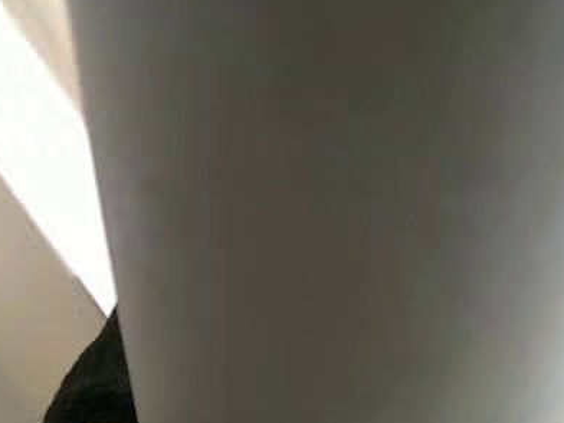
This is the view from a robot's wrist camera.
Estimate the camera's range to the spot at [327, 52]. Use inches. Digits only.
1.7
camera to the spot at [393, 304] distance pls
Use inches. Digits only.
1.9
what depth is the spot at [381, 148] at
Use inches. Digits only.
1.7
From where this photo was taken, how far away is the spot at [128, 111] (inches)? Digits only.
1.9
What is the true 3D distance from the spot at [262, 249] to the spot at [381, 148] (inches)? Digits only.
0.5
